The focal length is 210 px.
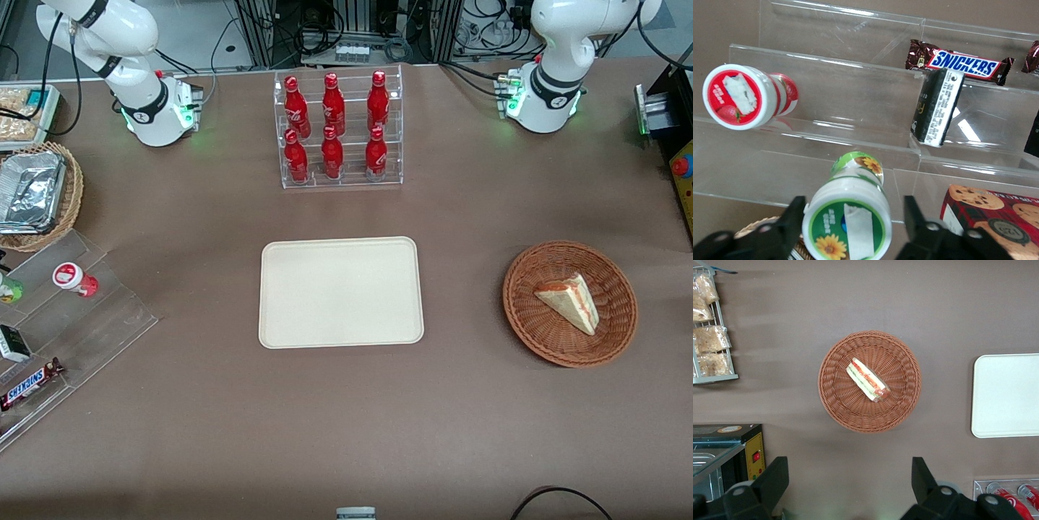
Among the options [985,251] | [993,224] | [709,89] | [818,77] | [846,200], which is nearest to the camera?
[985,251]

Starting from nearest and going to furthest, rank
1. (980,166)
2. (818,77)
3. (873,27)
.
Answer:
1. (980,166)
2. (818,77)
3. (873,27)

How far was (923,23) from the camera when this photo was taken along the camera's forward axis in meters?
0.316

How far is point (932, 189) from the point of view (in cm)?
20.9

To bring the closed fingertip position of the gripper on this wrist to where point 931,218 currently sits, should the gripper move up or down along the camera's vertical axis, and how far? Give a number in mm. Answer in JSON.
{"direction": "down", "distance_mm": 36}

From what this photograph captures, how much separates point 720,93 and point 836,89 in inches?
6.14

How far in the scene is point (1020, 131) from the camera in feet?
1.095

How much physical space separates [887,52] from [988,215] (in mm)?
257

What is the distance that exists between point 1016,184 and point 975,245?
0.165 m

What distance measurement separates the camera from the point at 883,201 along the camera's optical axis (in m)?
0.127

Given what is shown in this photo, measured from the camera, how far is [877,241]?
0.124 meters

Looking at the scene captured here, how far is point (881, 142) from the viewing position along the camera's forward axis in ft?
0.997

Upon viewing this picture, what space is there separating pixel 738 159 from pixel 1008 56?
39.8 cm

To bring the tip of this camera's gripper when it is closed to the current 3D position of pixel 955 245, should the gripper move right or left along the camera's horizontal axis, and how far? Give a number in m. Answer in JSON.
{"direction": "right", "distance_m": 0.049}

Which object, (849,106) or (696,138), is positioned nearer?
(696,138)

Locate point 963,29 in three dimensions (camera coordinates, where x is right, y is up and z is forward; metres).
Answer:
(0.146, 0.155, 0.316)

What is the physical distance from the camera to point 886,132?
31.5 centimetres

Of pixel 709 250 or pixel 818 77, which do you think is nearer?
pixel 709 250

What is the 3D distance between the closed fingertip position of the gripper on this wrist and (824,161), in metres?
0.079

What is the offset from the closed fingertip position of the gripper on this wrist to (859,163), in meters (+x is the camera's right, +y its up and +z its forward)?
(0.002, 0.025, 0.023)

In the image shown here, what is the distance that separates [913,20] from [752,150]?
0.285 m

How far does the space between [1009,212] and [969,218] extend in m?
0.039

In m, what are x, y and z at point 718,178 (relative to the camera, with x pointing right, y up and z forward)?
(-0.152, -0.048, 0.209)

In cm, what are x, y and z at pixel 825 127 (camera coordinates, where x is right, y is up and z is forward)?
(-6.5, 0.4, 31.5)

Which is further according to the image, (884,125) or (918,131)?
(884,125)

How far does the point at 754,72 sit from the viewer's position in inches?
6.74

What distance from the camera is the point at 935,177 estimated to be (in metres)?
0.208
